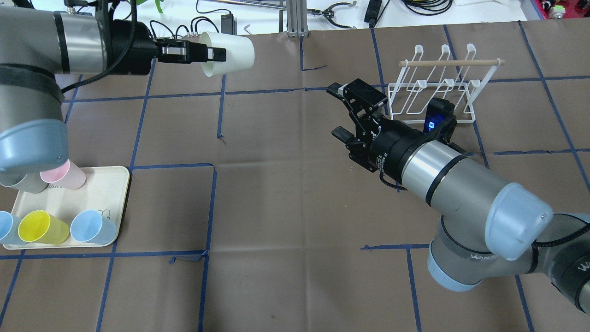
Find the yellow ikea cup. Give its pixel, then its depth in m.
(38, 226), 0.802 m
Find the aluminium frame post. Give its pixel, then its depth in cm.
(297, 25), 102.6 cm
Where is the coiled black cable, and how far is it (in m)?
(424, 7), 1.204 m
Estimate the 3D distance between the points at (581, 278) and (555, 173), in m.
0.596
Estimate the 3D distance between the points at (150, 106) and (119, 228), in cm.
37.9
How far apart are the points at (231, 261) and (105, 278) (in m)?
0.307
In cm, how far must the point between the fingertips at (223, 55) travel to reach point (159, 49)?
12.2
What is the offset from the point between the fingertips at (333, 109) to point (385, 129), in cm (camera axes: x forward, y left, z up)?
-10.5, -5.8, -4.5
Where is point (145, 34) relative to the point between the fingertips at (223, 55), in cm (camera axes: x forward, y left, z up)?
-10.9, 8.2, -0.9
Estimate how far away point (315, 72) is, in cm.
100.3
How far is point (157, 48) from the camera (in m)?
0.454
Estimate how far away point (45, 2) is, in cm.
133.4
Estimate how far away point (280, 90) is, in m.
0.985
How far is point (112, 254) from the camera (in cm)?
80.5
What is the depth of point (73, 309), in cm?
76.0
